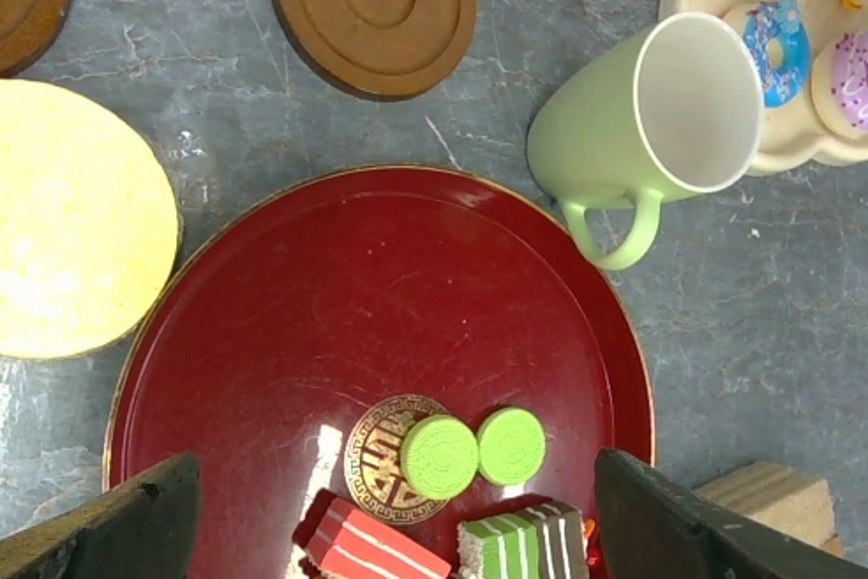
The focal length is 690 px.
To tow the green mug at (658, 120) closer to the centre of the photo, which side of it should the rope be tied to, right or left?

left

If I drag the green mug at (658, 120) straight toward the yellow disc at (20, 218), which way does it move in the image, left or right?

left

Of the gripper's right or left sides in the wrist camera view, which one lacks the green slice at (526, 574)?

left

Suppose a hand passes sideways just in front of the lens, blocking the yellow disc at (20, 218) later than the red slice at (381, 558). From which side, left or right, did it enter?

right

